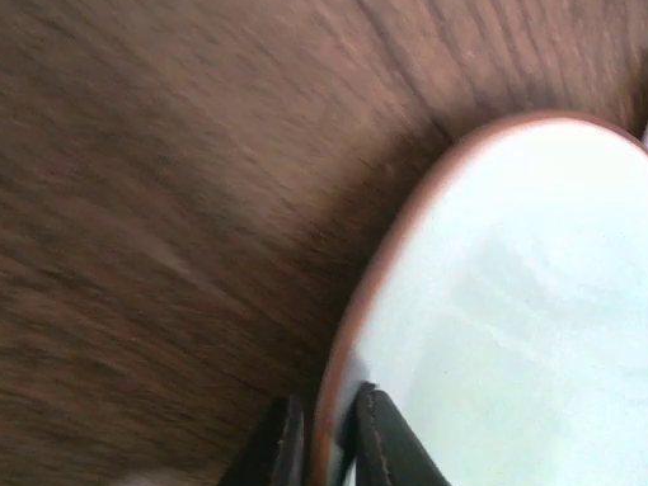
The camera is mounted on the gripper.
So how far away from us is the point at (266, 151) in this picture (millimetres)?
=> 87
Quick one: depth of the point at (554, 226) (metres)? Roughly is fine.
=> 0.14
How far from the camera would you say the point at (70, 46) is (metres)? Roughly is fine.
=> 0.06
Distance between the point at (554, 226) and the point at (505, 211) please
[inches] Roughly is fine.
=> 1
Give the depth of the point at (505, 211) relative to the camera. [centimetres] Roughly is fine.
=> 12
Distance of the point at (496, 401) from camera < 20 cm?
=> Yes.
